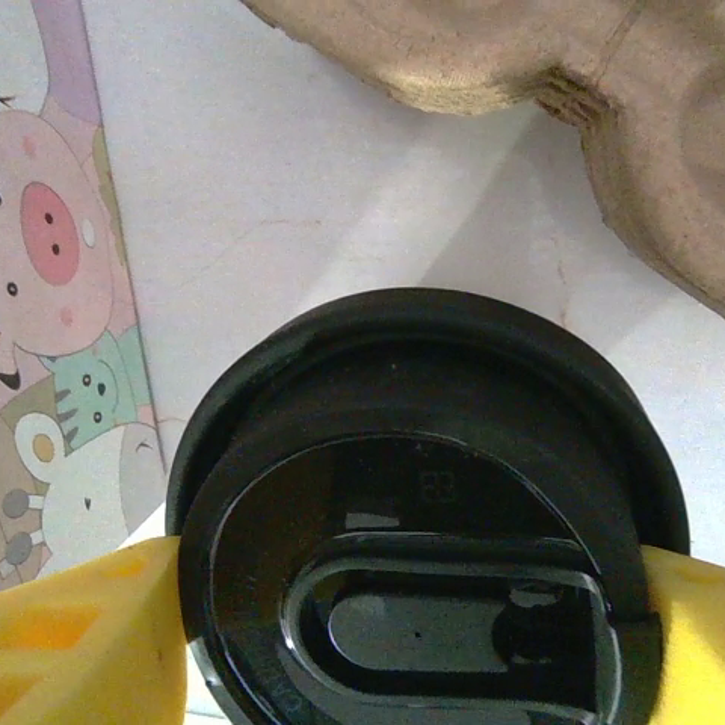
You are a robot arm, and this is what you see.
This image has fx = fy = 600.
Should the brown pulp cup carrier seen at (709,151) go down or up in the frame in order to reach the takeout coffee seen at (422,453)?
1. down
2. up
1
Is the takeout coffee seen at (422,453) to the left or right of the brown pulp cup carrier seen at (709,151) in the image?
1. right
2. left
2
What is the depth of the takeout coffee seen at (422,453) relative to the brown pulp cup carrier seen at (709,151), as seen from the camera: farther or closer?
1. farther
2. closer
2
